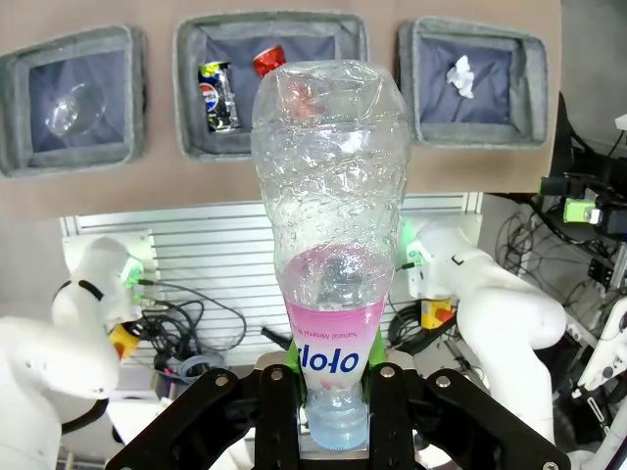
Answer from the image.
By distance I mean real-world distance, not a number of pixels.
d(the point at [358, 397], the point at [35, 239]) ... 1884 millimeters
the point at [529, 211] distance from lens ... 1785 millimeters
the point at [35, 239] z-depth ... 1368 millimeters
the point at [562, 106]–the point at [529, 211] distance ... 711 millimeters
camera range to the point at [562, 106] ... 1235 millimeters
